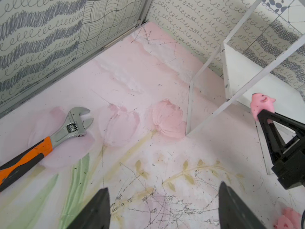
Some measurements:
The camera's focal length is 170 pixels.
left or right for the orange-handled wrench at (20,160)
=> left
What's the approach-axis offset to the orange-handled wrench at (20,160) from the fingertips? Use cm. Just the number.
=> 12.8
